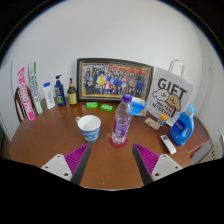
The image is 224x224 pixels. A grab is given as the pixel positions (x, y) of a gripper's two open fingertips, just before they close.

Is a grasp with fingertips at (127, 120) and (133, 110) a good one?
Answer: No

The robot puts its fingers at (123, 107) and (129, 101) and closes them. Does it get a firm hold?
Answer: Yes

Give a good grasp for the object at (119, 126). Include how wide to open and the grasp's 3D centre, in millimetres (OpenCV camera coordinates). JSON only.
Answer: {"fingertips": [[118, 103], [133, 106]], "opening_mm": 49, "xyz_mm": [41, -20, 269]}

